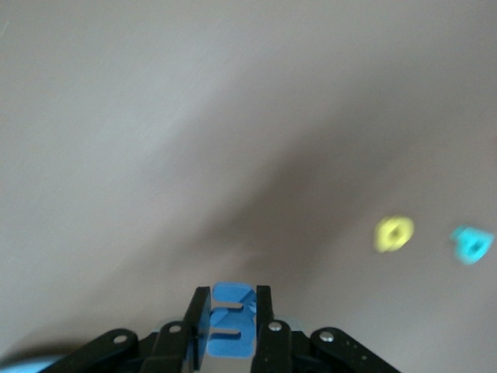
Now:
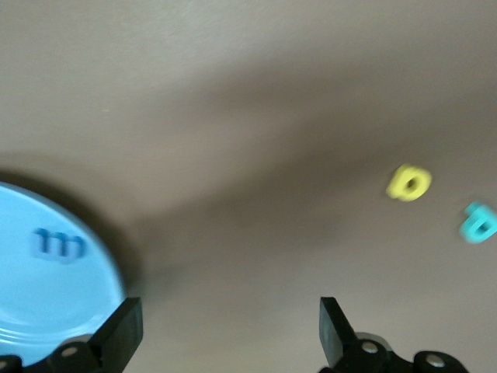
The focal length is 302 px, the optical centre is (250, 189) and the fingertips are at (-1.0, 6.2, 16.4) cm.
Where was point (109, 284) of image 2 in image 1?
out of view
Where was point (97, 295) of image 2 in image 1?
out of view
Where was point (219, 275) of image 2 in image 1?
out of view
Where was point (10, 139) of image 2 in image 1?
[39, 318]
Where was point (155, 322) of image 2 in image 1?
out of view
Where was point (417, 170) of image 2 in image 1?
[398, 219]
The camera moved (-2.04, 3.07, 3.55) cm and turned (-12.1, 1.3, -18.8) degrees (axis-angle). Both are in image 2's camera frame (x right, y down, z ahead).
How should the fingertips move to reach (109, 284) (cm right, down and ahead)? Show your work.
Same point in image 1: out of view, so can't triangulate
Depth ≈ 24.5 cm
Right of the camera ≈ -11.6 cm
Down from the camera ≈ 7.7 cm
Offset = (right, down, depth) − fingertips = (-11.6, 7.7, 24.5) − (-1.0, 6.2, 16.4) = (-10.6, 1.5, 8.1) cm
Between the fingers? no
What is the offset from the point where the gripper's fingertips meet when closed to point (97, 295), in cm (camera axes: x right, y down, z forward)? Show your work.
Same point in image 1: out of view, so can't triangulate
Depth ≈ 26.4 cm
Right of the camera ≈ -13.6 cm
Down from the camera ≈ 9.3 cm
Offset = (right, down, depth) − fingertips = (-13.6, 9.3, 26.4) − (-1.0, 6.2, 16.4) = (-12.6, 3.1, 10.0) cm
Between the fingers? no
